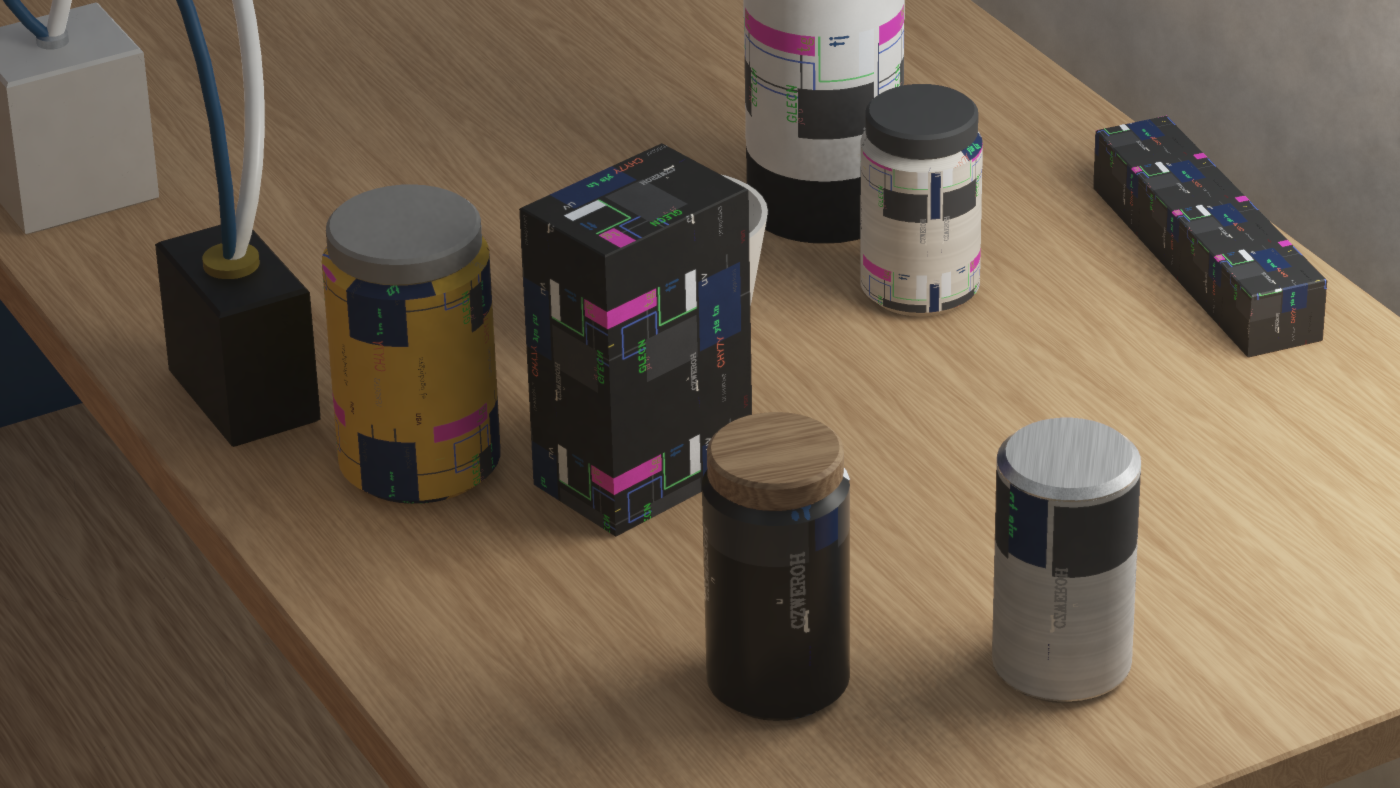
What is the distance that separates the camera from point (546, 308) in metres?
1.985

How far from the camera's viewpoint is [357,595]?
198.1 cm

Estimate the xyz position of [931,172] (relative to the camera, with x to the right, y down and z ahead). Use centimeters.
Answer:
(12.2, -11.7, 213.1)

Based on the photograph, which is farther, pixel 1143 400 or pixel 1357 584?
pixel 1143 400

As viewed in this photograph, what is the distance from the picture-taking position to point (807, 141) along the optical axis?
87.35 inches

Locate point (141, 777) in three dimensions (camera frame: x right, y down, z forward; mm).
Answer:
(-451, 310, 3271)

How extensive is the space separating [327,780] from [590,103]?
102.2 centimetres

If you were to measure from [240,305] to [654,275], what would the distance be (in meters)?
0.232

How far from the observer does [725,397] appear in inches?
80.00

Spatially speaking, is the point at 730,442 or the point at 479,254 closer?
the point at 730,442

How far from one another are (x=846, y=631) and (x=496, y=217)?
48.8 cm

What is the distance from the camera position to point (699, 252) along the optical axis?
1.974 m

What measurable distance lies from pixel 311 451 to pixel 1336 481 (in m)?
0.524

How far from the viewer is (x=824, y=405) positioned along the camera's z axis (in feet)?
6.939

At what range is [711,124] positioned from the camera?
2369mm

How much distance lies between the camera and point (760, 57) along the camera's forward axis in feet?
7.247

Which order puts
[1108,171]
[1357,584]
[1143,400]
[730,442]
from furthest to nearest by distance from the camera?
[1108,171] > [1143,400] > [1357,584] > [730,442]

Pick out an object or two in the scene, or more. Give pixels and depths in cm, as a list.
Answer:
- jar (920,200): 214.0 cm
- can (1065,559): 184.8 cm
